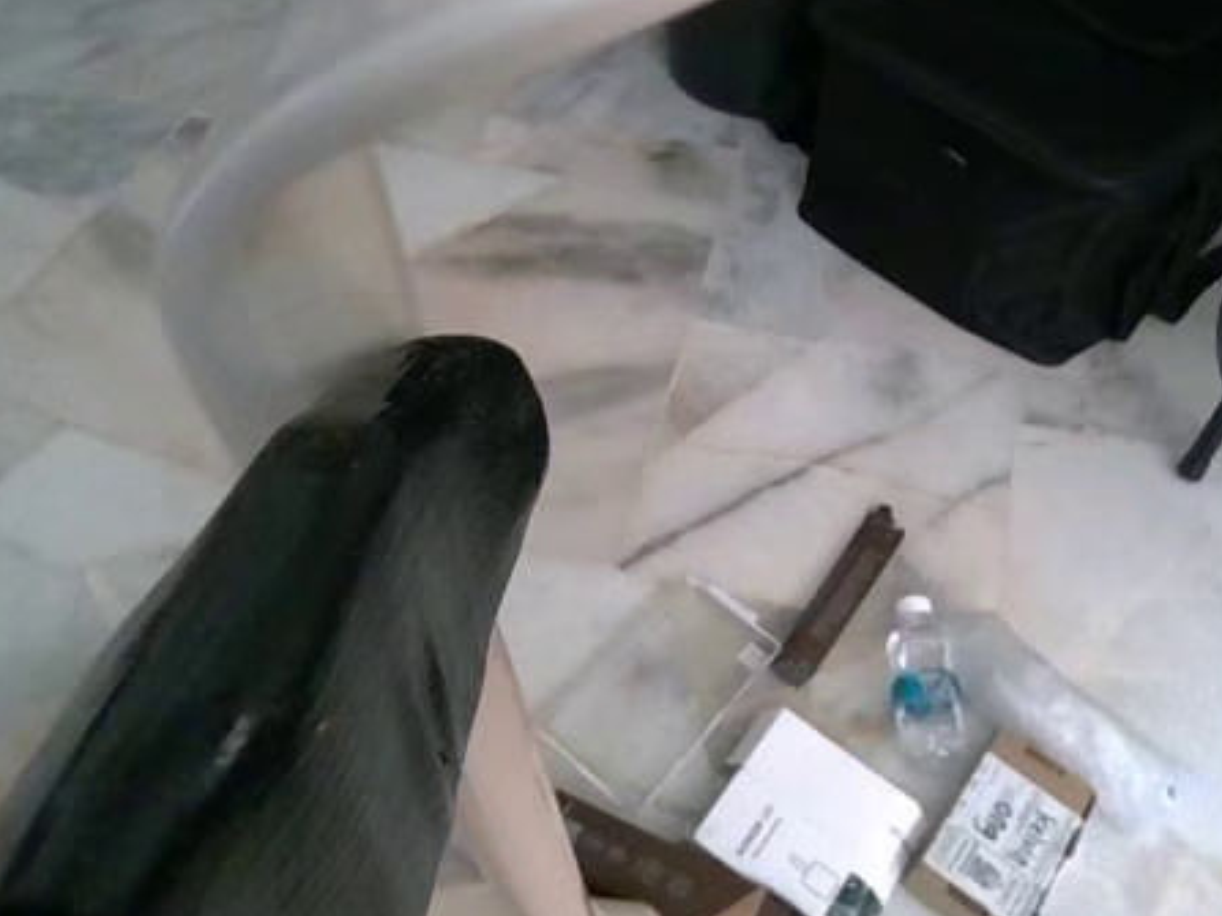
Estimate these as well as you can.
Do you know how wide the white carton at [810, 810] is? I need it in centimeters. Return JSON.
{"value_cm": 12.6}
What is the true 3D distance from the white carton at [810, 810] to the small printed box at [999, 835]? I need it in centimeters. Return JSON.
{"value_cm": 12.7}
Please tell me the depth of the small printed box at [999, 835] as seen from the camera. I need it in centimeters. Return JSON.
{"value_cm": 72.8}
